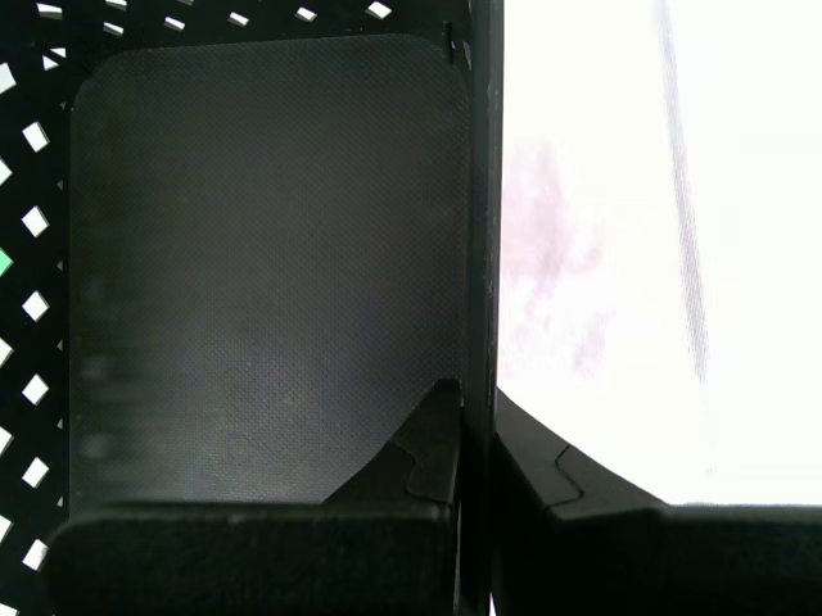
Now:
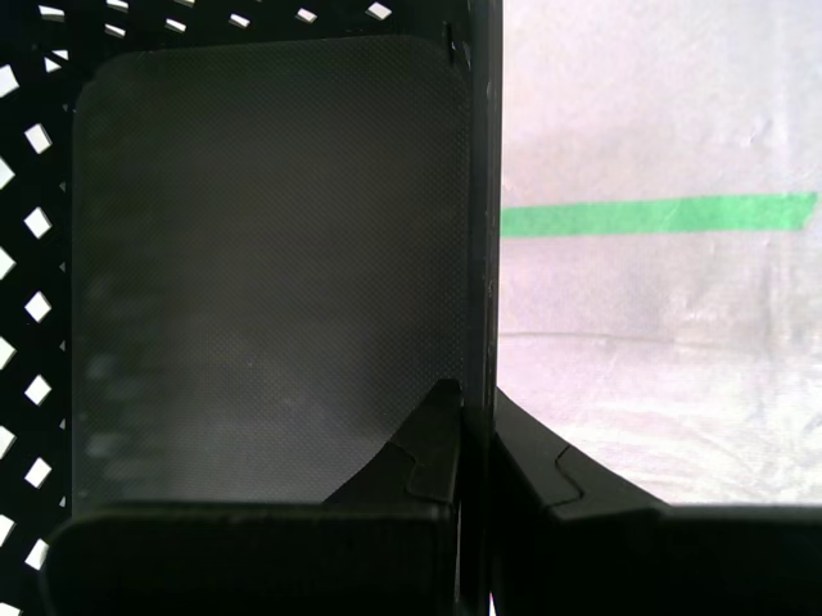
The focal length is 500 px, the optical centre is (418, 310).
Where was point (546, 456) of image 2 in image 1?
on the gripper
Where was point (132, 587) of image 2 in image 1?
on the gripper
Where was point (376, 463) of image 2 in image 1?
on the gripper
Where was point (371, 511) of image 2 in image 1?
on the gripper
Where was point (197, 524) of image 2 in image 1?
on the gripper
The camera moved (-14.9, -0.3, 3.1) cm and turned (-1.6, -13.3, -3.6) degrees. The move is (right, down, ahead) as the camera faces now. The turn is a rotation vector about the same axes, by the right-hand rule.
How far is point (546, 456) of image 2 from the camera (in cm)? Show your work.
Match in image 1: it moves with the camera, so can't triangulate
Depth ≈ 7.0 cm
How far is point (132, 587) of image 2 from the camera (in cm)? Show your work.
Match in image 1: it moves with the camera, so can't triangulate
Depth ≈ 3.6 cm
